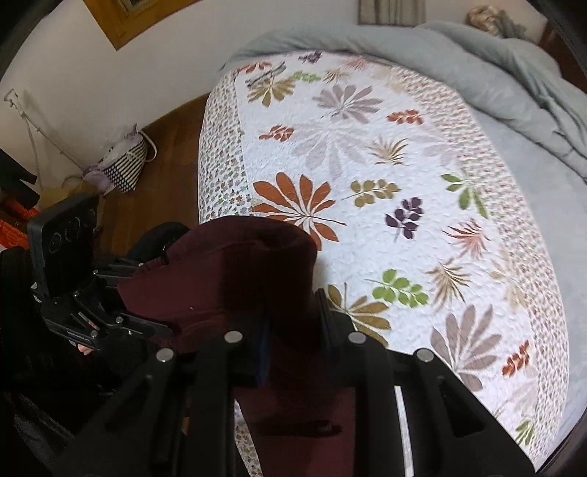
- viewer distance to the spot at (473, 138): 0.388 m
- viewer distance to the spot at (435, 94): 0.415 m
- viewer distance to the spot at (407, 361): 0.076 m
- viewer distance to the spot at (389, 356): 0.078 m
- viewer distance to the spot at (359, 101): 0.462 m
